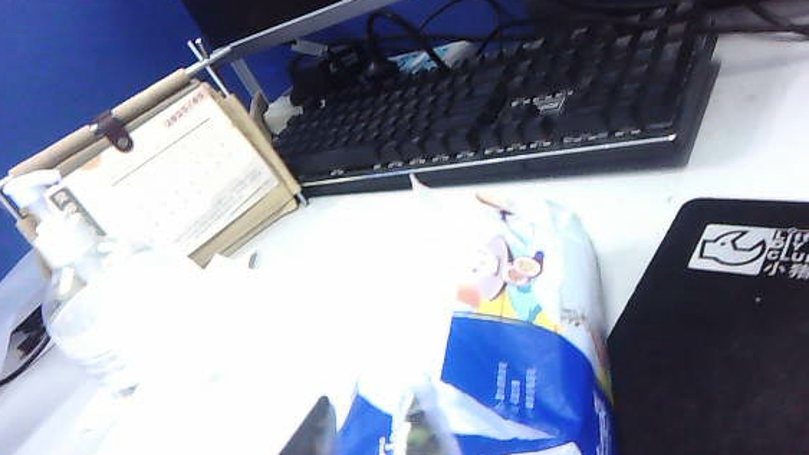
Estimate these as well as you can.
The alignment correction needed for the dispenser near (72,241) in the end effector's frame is 9 inches to the left and 7 inches down.
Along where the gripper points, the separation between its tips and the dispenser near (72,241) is 10 inches.
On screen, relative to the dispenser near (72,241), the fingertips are lower.
